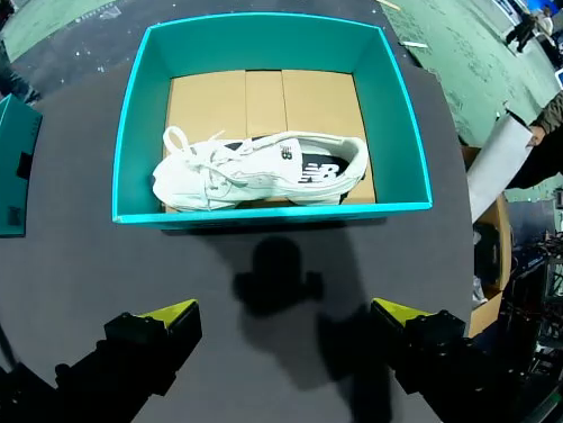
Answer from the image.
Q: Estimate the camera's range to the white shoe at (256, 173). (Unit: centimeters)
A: 25.5 centimeters
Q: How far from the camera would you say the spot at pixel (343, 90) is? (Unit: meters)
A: 0.402 meters
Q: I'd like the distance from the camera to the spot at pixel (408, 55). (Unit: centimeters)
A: 139.5 centimeters
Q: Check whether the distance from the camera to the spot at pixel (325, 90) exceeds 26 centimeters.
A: yes
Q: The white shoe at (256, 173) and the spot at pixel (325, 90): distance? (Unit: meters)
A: 0.256 meters
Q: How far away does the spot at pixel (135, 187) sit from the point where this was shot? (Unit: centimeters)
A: 25.6 centimeters
